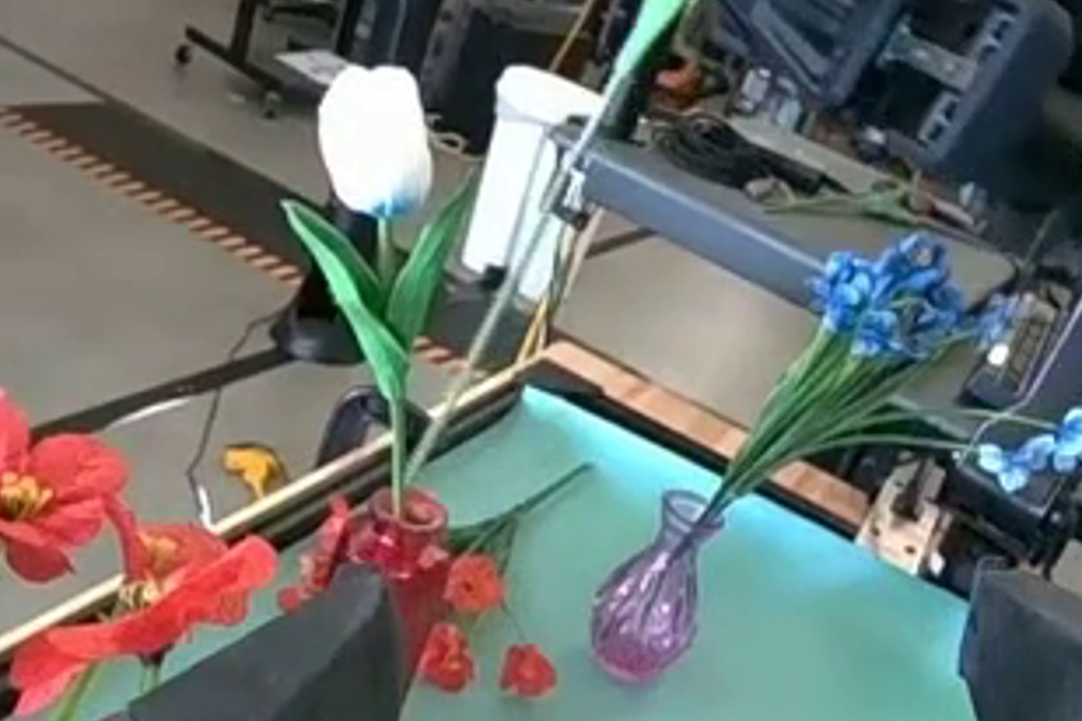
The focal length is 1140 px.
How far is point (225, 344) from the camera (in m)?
2.61
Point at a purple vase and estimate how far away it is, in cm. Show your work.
Position in the image: (646, 596)
Edges: (606, 671), (711, 523)
Apparent span = sqrt((711 - 606)**2 + (671 - 523)**2) = 181 px
Real span ~ 10.7 cm
Depth = focal length * real span / apparent span = 1140 * 10.7 / 181 = 67.4 cm
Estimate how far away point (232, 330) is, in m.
2.68
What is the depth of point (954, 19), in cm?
38.1
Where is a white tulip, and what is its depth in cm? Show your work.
Position in the image: (376, 145)
Edges: (376, 68), (376, 215)
Apparent span = 215 - 68 = 147 px
Real span ~ 4.3 cm
Depth = focal length * real span / apparent span = 1140 * 4.3 / 147 = 33.3 cm
